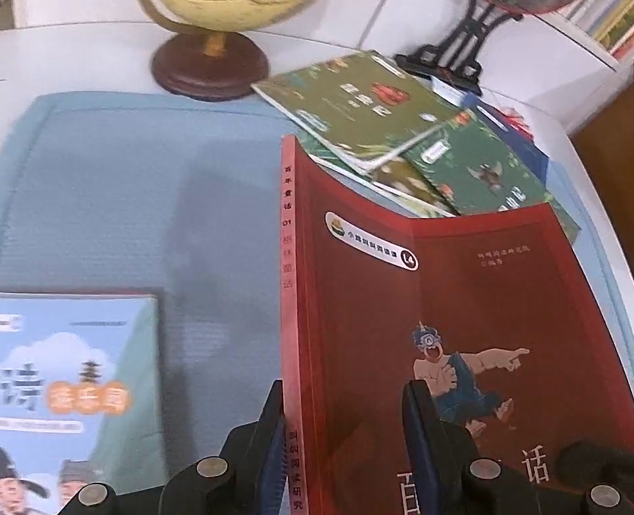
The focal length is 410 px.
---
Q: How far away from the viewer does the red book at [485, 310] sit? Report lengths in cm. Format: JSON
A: {"value_cm": 15.7}
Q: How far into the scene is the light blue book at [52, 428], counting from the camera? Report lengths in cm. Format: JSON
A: {"value_cm": 19.5}
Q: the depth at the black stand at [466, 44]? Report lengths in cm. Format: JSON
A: {"value_cm": 51.1}
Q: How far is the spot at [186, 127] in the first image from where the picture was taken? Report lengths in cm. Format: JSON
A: {"value_cm": 35.9}
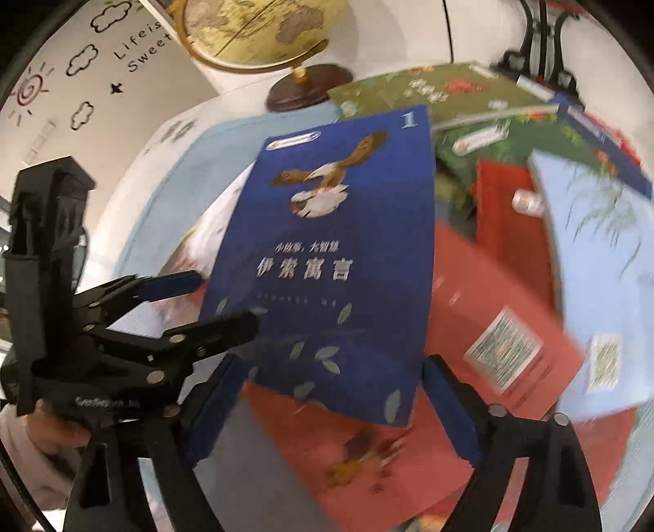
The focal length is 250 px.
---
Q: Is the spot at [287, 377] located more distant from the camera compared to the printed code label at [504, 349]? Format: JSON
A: {"value": true}
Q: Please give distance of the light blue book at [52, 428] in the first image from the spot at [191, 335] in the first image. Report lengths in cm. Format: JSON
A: {"value_cm": 11.8}
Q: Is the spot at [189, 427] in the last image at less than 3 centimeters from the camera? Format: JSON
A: {"value": false}
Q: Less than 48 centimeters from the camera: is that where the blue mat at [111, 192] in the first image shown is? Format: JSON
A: {"value": true}
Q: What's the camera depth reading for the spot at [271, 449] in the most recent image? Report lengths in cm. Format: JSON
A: {"value_cm": 13.8}
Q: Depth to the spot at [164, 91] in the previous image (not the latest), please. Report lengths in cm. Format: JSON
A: {"value_cm": 38.3}
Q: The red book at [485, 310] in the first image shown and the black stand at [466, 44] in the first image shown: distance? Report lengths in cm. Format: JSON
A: {"value_cm": 51.2}
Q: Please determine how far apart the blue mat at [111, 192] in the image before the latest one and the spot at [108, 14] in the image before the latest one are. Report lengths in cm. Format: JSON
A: {"value_cm": 30.9}
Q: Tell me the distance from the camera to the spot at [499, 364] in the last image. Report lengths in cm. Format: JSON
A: {"value_cm": 9.5}
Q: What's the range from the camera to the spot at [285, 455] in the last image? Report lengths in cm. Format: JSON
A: {"value_cm": 13.0}
